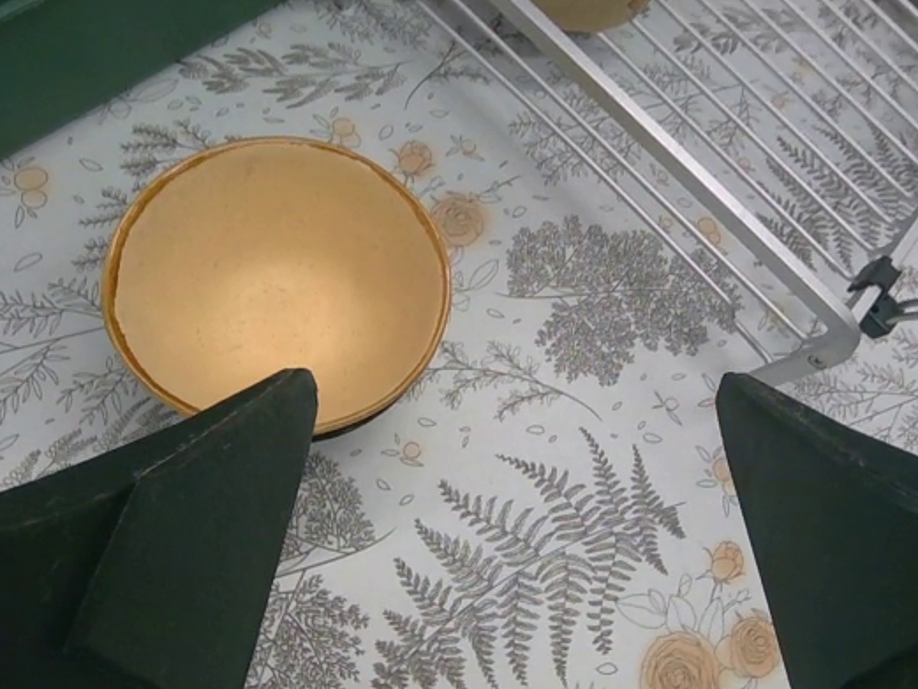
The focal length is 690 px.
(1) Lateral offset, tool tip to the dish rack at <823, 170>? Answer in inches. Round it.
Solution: 7 in right, approximately.
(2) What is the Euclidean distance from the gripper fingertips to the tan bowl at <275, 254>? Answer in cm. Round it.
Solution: Something like 17 cm.
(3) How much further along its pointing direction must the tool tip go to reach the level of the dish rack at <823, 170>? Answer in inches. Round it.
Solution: Roughly 10 in ahead of the tips.
